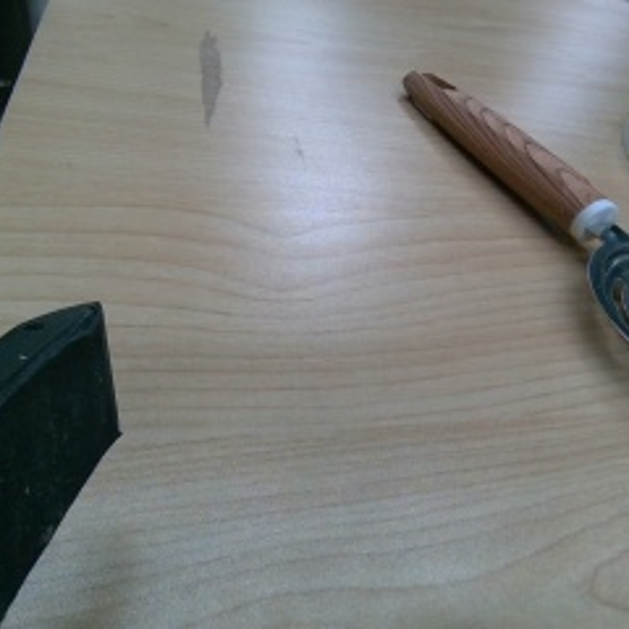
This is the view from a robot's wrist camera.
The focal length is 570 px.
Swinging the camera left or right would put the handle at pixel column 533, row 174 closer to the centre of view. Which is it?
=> right
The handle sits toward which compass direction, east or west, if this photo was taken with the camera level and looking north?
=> east
